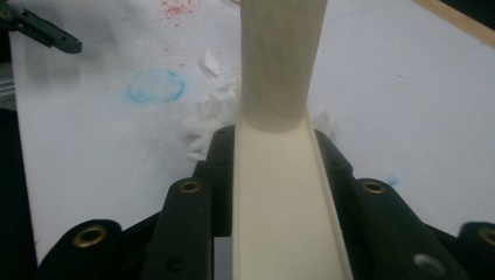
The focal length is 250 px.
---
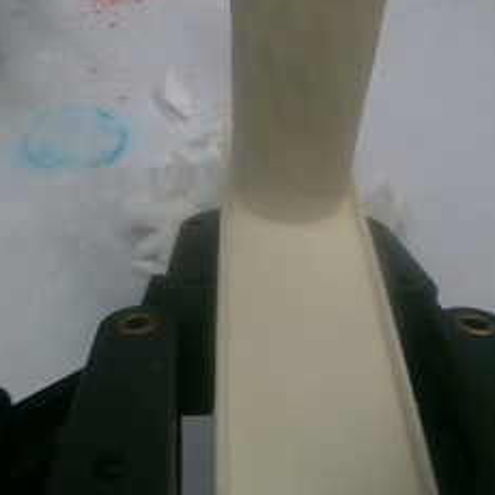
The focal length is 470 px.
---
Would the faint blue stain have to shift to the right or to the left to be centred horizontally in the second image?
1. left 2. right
2.

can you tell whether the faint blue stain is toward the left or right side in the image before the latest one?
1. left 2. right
1.

